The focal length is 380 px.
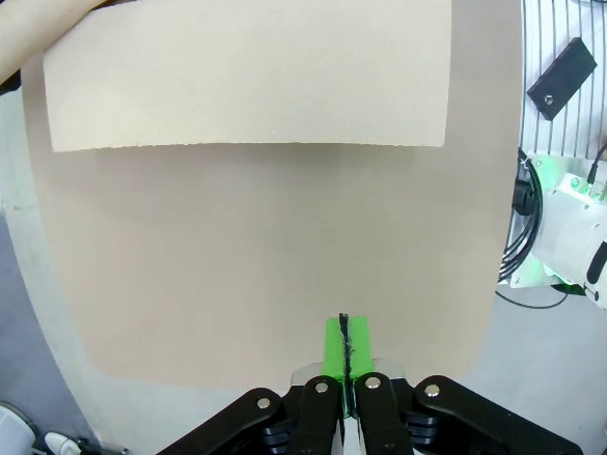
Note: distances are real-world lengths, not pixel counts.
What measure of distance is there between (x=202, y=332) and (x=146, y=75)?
34.4 centimetres

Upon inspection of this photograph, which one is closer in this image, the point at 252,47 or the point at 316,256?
the point at 252,47

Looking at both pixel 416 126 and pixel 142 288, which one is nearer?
pixel 416 126

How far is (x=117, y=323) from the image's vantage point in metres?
0.473

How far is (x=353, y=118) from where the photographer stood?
0.238 meters

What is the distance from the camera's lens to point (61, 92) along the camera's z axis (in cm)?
23.4

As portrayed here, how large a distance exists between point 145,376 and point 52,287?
1.389 metres

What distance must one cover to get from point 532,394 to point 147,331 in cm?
193.8

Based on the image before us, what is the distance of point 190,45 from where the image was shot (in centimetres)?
22.5

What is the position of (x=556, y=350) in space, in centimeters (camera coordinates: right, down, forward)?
(121.2, 59.0, 144.2)

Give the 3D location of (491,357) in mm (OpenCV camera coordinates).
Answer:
(841, 581, 1468)

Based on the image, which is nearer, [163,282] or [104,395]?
[163,282]

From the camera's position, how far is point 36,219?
4.538 feet

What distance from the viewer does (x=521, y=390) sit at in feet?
5.129

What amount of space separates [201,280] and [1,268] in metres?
1.790

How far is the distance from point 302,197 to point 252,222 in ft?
0.205

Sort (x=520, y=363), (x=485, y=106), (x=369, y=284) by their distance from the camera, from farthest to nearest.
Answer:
1. (x=520, y=363)
2. (x=369, y=284)
3. (x=485, y=106)

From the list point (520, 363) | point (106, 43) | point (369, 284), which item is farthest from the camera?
point (520, 363)

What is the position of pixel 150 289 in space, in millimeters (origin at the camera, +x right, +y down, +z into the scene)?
(-196, 79, 450)

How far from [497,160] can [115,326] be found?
1.782 ft

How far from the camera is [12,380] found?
1.806m

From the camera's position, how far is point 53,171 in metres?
0.394

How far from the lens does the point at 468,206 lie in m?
0.405
